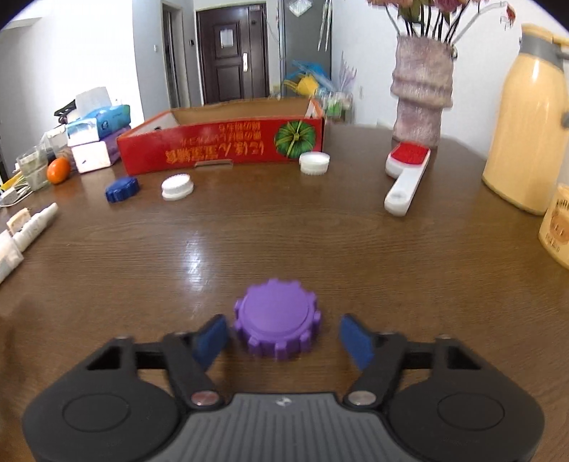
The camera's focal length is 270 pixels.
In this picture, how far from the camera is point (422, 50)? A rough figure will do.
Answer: 15 in, roughly.
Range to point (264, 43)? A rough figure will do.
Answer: Its depth is about 147 in.
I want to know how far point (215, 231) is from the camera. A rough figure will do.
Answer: It's roughly 10 in from the lens.
